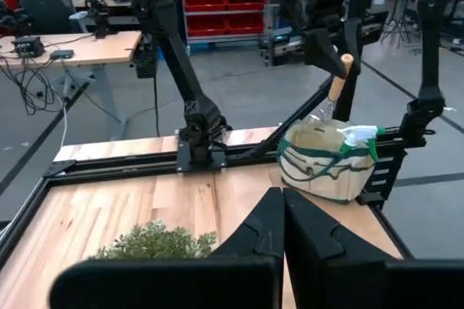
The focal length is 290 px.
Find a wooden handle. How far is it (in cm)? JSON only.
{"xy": [347, 57], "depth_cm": 39.7}
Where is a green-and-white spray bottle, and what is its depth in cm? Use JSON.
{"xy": [356, 133], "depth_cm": 60.3}
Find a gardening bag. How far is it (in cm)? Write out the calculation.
Location: (327, 172)
Opposite edges: (280, 141), (371, 173)
Span in the image = √((371 - 280)² + (173 - 141)²) = 96 px
Real span ≈ 20.2 cm
Distance from the camera = focal length · real span / span in the image = 290 · 20.2 / 96 = 61.0 cm
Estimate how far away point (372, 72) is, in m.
3.88
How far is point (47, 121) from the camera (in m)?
2.71
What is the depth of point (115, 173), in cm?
71.9
